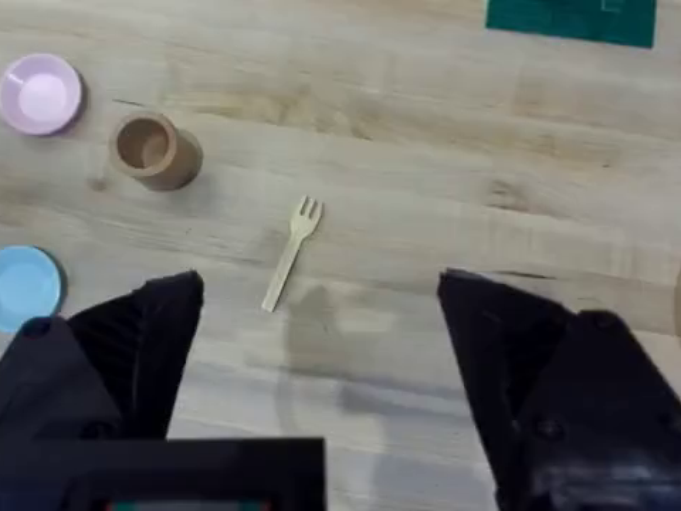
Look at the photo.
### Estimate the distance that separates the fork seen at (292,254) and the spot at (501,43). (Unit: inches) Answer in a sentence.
Going straight from the fork seen at (292,254) to the spot at (501,43) covers 11.3 inches.

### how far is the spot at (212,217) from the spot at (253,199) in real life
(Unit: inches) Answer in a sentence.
The estimated distance from the spot at (212,217) to the spot at (253,199) is 1.7 inches.

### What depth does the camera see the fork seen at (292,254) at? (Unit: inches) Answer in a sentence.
In this image, the depth of the fork seen at (292,254) is roughly 18.7 inches.

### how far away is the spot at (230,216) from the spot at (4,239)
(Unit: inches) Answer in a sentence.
In the real scene, the spot at (4,239) and the spot at (230,216) are separated by 8.4 inches, point to point.

